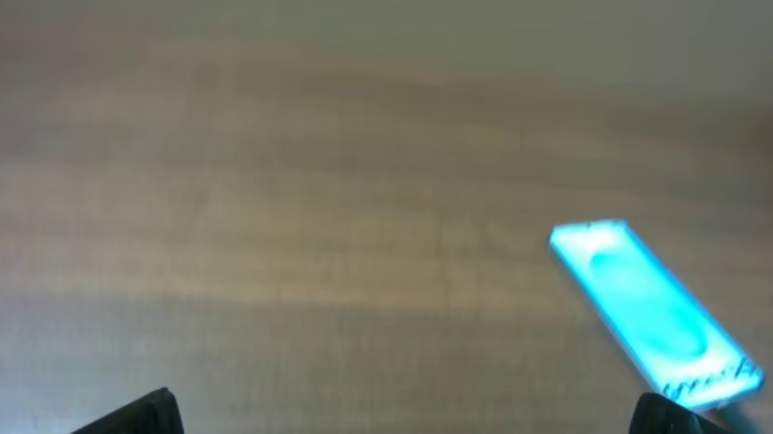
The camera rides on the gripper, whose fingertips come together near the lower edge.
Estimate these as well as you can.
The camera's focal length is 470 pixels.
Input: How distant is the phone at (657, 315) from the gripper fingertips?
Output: About 25.3 centimeters.
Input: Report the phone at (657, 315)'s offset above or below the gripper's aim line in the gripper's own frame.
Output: Down by 9.4 centimeters.
